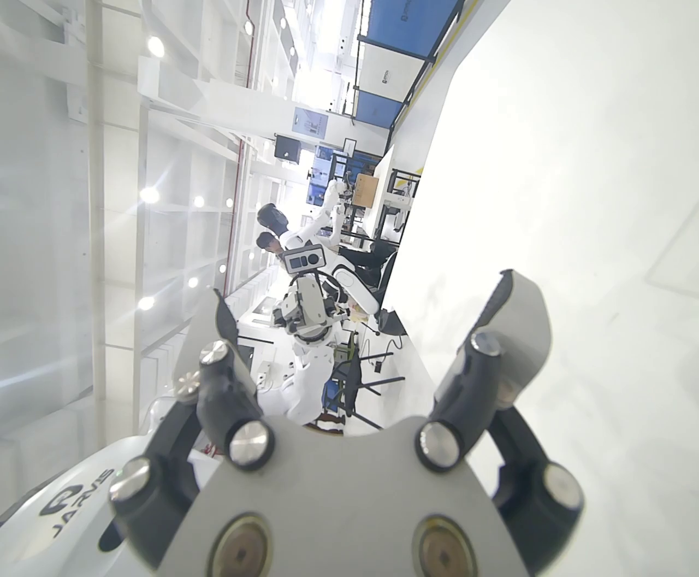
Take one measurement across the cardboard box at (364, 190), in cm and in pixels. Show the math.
True size ≈ 22.7 cm
Endpoints: (361, 206), (368, 175)
Apparent size = sqrt((368 - 361)^2 + (206 - 175)^2) = 32 px
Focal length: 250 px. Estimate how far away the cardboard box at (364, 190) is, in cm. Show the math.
Distance = focal length * true size / apparent size = 250 * 22.7 / 32 = 177.3 cm
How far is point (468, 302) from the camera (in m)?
0.32
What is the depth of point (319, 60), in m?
4.71
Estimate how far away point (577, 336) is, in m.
0.18
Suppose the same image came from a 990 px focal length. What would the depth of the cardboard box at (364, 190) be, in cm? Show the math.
Distance = focal length * true size / apparent size = 990 * 22.7 / 32 = 702.3 cm
